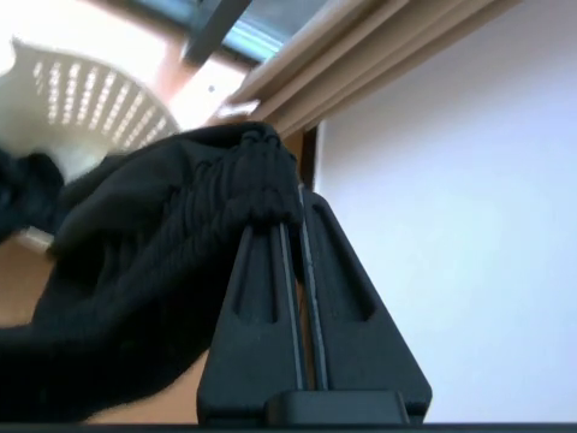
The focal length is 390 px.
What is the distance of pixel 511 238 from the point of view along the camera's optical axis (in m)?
0.687

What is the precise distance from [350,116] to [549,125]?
0.504 meters

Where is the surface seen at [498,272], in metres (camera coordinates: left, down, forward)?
(-0.360, 0.096, 0.699)

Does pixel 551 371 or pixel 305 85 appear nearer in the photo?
pixel 551 371

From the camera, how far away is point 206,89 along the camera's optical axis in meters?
1.107

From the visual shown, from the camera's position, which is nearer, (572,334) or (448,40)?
(572,334)

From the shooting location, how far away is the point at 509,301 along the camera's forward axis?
2.221 ft

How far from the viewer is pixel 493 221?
0.719m

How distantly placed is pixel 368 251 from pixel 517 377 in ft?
1.288

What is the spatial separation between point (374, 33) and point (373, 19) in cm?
4.5

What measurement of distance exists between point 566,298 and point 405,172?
0.393 m

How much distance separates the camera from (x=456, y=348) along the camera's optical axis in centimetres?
74.0

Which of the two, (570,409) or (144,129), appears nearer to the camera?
(570,409)

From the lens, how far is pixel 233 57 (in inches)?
46.63

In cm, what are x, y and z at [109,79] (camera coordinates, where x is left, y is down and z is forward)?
(36.6, -28.0, 77.1)

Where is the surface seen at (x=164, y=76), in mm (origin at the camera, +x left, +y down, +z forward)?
(342, -385, 1046)

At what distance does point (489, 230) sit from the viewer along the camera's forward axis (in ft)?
2.365

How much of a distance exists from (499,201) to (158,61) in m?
0.890

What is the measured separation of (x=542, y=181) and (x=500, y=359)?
30.1 cm

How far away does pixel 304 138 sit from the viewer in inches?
48.67

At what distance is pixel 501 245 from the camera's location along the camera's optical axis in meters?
0.699
